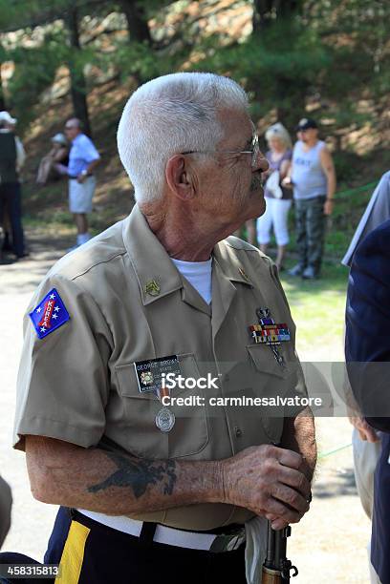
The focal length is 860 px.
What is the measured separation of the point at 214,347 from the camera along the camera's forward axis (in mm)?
2123

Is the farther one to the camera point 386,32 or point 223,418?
point 386,32

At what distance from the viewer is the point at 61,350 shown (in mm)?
1952

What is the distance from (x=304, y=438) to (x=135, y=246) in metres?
0.69

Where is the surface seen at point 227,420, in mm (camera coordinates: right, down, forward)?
(80, 311, 2082)

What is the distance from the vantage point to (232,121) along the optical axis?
217 cm

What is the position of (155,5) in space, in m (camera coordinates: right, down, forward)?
(-0.86, -6.22, 18.64)

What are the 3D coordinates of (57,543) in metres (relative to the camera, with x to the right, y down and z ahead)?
(-0.36, 0.65, 2.23)

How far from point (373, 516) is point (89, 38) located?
2242cm

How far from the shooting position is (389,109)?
1788 cm

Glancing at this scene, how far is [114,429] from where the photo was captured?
201cm

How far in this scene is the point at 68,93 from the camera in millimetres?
26469

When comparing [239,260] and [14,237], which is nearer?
[239,260]

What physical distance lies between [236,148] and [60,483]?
931 mm

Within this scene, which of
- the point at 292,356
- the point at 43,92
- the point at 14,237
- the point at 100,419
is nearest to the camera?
the point at 100,419

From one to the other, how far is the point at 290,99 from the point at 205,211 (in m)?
15.7

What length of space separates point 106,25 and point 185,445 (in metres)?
23.7

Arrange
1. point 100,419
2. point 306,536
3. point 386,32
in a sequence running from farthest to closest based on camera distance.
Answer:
point 386,32
point 306,536
point 100,419

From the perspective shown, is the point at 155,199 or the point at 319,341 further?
the point at 319,341

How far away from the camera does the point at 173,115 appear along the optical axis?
211 cm

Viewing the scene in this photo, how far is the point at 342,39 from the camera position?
1848cm

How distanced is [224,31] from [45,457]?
788 inches

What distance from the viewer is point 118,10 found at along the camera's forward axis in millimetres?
20516
